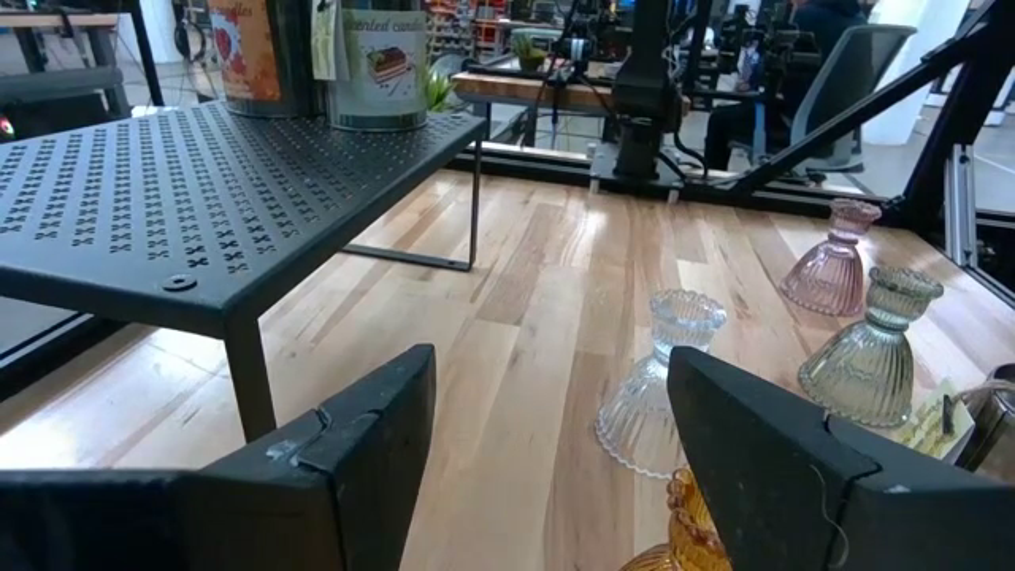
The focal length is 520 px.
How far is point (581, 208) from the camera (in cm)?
68.1
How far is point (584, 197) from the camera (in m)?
0.723
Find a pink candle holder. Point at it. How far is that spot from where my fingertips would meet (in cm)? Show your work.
Where the fingertips would meet: at (559, 379), depth ≈ 11.0 cm
Pink candle holder: at (822, 284), depth ≈ 47.9 cm
Ahead = object depth − fingertip depth = 47.9 − 11.0 = 36.9 cm
Right of the fingertips ≈ 28.1 cm
Down from the fingertips ≈ -2.4 cm
Distance = √(ahead² + right² + down²) = √(36.9² + 28.1² + (-2.4)²) = 46.4 cm
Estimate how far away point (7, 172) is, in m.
0.251
